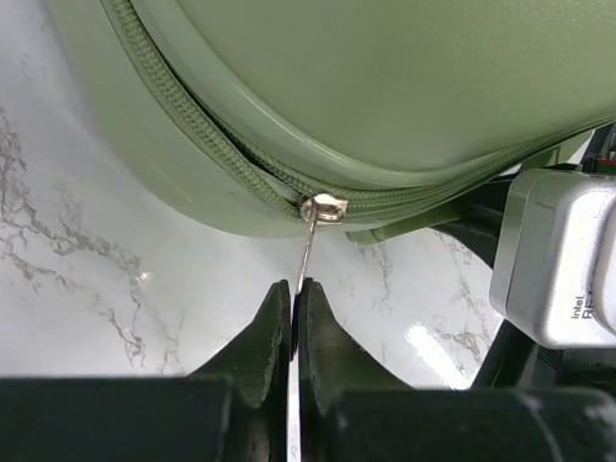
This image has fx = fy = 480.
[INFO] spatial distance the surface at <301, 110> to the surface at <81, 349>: 156 millimetres
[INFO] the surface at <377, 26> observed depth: 106 millimetres
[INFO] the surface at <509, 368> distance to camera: 376 millimetres
